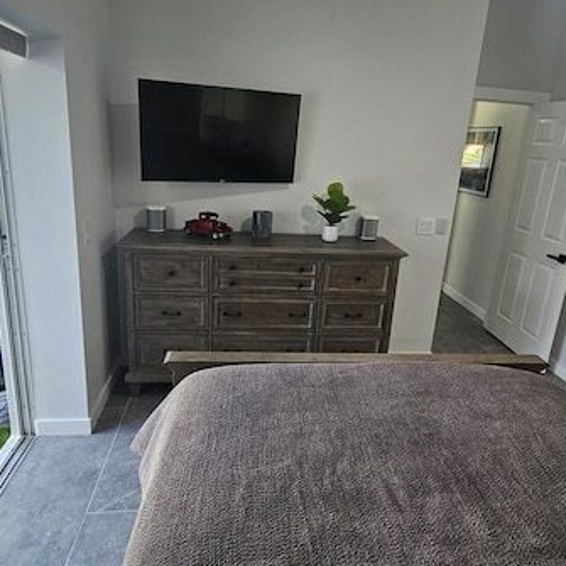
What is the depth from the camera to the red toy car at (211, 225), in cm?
267.0
